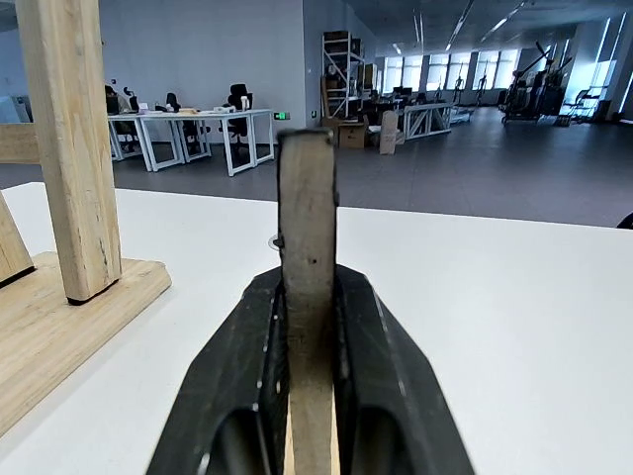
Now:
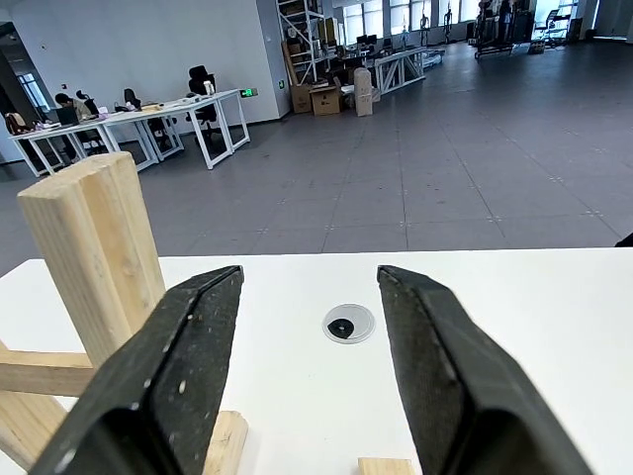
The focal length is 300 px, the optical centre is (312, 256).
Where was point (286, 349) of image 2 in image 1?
[231, 247]
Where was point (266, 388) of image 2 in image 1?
[200, 266]
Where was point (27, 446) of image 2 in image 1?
out of view
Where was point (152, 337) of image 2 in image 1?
on the gripper
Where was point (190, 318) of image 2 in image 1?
on the gripper
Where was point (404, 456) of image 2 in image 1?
hidden
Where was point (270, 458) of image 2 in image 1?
[180, 303]
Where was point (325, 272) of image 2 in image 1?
hidden
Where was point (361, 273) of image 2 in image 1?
hidden
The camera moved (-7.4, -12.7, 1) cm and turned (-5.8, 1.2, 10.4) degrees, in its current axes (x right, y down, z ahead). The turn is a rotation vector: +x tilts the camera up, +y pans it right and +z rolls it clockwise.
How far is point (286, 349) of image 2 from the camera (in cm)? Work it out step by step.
Match in image 1: (231, 247)
Lens distortion: small
With the camera's turn undone = (231, 247) rotated by (5.8, -1.2, -10.4) degrees = (221, 232)
Disparity in y = 232 − 349 = -117 px
Pixels from centre = 232 − 256 = -24 px
Depth = (focal length × move down − pixels from centre × move ahead) ÷ disparity = (300 × (-12.7) − (-24) × 1) ÷ (-117) = (-3810 − (-24)) ÷ (-117) = -3786 ÷ (-117) = 32.4 cm
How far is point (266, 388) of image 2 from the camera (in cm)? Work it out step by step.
Match in image 1: (200, 266)
Lens distortion: small
With the camera's turn undone = (200, 266) rotated by (5.8, -1.2, -10.4) degrees = (194, 257)
Disparity in y = 257 − 388 = -131 px
Pixels from centre = 257 − 256 = 1 px
Depth = (focal length × move down − pixels from centre × move ahead) ÷ disparity = (300 × (-12.7) − 1 × 1) ÷ (-131) = (-3810 − 1) ÷ (-131) = -3811 ÷ (-131) = 29.1 cm
